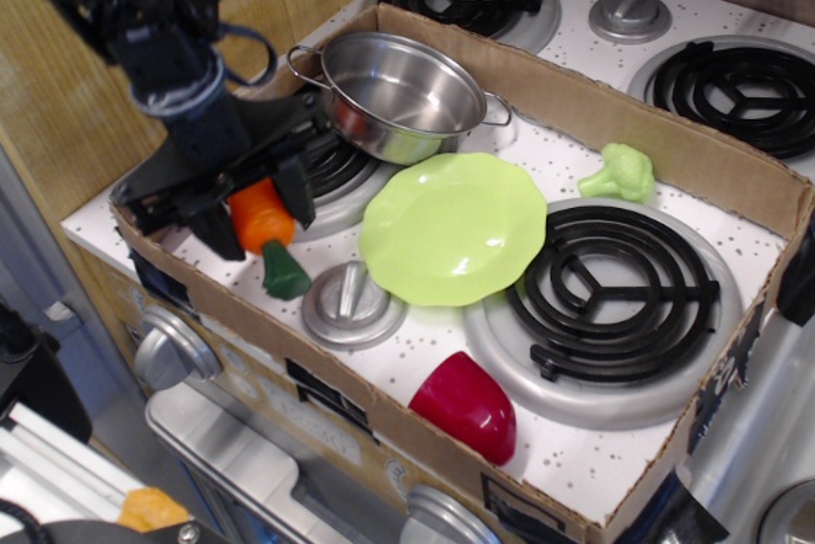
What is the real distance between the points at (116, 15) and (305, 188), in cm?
12.1
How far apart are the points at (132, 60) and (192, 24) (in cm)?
2.7
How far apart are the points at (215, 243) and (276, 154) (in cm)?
5.4
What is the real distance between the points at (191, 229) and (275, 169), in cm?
4.7
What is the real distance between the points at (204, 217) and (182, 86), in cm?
7.5
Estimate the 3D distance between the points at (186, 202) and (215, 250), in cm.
3.4
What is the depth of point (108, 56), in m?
0.35
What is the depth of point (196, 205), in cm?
40.2
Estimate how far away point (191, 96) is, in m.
0.36
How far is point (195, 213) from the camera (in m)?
0.40
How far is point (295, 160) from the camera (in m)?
0.41
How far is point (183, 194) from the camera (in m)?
0.40
